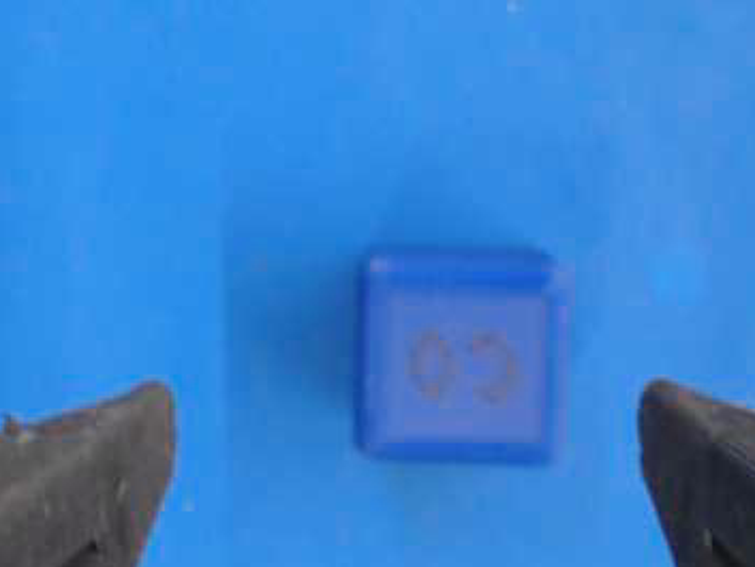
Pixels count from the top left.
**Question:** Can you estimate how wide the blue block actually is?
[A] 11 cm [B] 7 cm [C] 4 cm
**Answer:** [C]

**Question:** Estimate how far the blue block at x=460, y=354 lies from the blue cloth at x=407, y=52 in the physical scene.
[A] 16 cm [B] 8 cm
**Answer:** [B]

